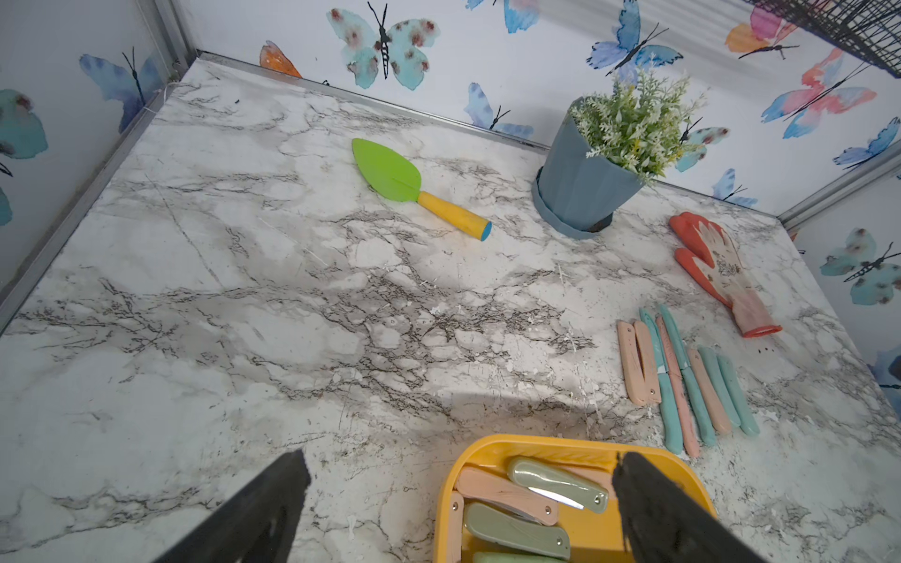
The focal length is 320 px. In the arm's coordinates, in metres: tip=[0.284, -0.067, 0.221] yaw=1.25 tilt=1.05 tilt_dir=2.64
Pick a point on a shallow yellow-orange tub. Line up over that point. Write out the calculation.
Shallow yellow-orange tub: at (596, 530)
Spot straight below the gripper: (384, 484)
Gap right in the picture ≈ 0.200 m
Gap up in the picture ≈ -0.035 m
Picture right, in the arm's axes = (cos(yaw), sin(yaw)) = (cos(1.25), sin(1.25)) = (0.315, 0.949)
Picture up, in the arm's axes = (-sin(yaw), cos(yaw)) = (-0.949, 0.315)
Move = gap right × picture right + gap up × picture up = 0.200 × (0.315, 0.949) + (-0.035) × (-0.949, 0.315) = (0.096, 0.179) m
Target = tip + move = (0.284, -0.067) + (0.096, 0.179) = (0.380, 0.112) m
Distance to move = √(0.096² + 0.179²) = 0.203 m
Lined up already (within 0.02 m)? 0.203 ≥ 0.02, so no
